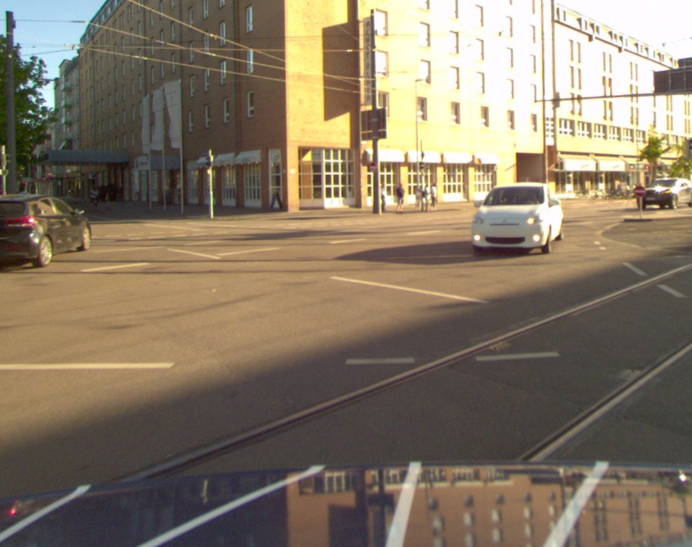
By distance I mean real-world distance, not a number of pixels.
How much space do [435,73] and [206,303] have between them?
35147 millimetres

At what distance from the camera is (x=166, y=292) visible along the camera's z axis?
30.1ft

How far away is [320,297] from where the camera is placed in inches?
326

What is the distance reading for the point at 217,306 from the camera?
8.03m

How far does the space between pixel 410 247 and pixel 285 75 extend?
69.9ft

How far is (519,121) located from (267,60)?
24.3 metres

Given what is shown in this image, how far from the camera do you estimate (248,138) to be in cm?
3665

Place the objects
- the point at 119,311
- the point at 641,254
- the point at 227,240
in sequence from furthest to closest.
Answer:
1. the point at 227,240
2. the point at 641,254
3. the point at 119,311

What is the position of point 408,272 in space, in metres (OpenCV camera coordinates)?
(1.20, -0.04, 10.25)

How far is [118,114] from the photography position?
68436 millimetres

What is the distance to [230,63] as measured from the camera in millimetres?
37944

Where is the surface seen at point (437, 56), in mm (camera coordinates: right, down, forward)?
(6885, -16114, 38789)

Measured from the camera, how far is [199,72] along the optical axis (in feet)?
142

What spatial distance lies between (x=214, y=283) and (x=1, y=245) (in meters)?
4.23

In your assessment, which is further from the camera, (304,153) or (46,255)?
(304,153)

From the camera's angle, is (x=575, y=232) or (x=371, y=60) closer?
(x=575, y=232)

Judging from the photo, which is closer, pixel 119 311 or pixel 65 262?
pixel 119 311

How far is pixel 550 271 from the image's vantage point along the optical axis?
809cm

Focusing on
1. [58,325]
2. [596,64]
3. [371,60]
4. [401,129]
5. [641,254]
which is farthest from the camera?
[596,64]

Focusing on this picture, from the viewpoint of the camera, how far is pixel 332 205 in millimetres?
34674

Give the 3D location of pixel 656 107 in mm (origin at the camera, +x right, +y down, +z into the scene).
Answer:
(41584, -21860, 66854)

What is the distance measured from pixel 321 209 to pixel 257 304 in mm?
26586

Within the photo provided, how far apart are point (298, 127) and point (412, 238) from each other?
18.3 meters
